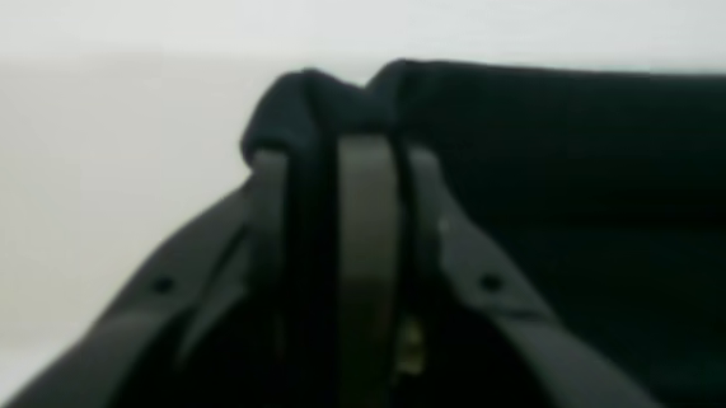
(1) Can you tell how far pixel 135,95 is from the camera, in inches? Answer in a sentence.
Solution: The camera sees pixel 135,95 at a depth of 7.1 inches.
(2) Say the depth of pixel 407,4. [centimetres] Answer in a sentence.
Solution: The estimated depth of pixel 407,4 from the camera is 17.2 centimetres.
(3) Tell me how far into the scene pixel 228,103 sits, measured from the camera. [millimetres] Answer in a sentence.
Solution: Relative to the camera, pixel 228,103 sits at a depth of 178 millimetres.
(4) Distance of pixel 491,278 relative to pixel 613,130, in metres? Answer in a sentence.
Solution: The distance from pixel 613,130 to pixel 491,278 is 0.078 metres.
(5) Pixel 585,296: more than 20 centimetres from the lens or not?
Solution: no
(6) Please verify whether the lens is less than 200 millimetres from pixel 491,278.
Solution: yes
